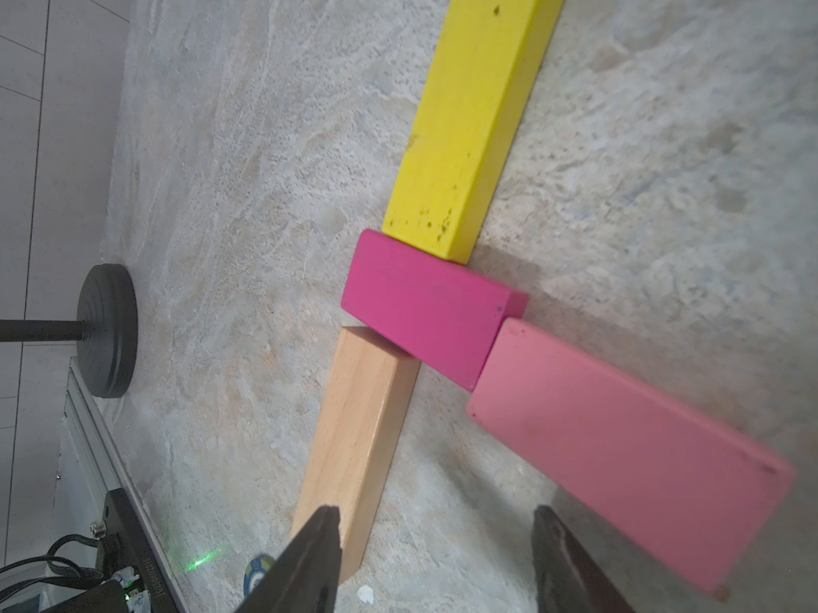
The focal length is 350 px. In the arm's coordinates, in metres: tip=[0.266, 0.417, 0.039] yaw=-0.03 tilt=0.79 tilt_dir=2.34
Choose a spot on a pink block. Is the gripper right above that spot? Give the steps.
Pink block: pixel (625, 455)
Going straight down, the gripper lands at: (473, 491)
Error right in the image: about 0.045 m
Error up in the image: about 0.023 m
Image right, in the arm's axes = (cos(yaw), sin(yaw)) = (cos(-0.03), sin(-0.03)) = (1.000, -0.030)
Image up, in the arm's axes = (-sin(yaw), cos(yaw)) = (0.030, 1.000)
Move = error right * image right + error up * image up = 0.045 * (1.000, -0.030) + 0.023 * (0.030, 1.000) = (0.046, 0.022) m
Target = tip + move = (0.266, 0.417) + (0.046, 0.022) = (0.312, 0.439) m
Distance to move = sqrt(0.046^2 + 0.022^2) = 0.051 m
Lined up (within 0.02 m)? 0.051 >= 0.02, so no
